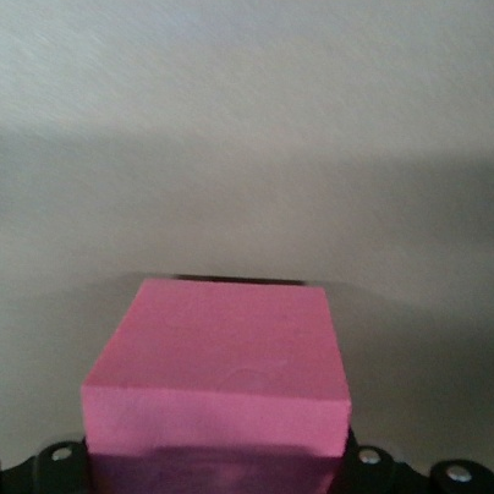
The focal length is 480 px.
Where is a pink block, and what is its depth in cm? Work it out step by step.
Pixel: (214, 394)
Edges: (83, 406), (350, 406)
Size in the image = 350 − 83 = 267 px
Physical size ≈ 5.9 cm
Depth = focal length × physical size / size in the image = 480 × 5.9 / 267 = 10.6 cm
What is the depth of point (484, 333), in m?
0.172
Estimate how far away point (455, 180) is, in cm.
15.8
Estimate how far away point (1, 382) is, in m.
0.180
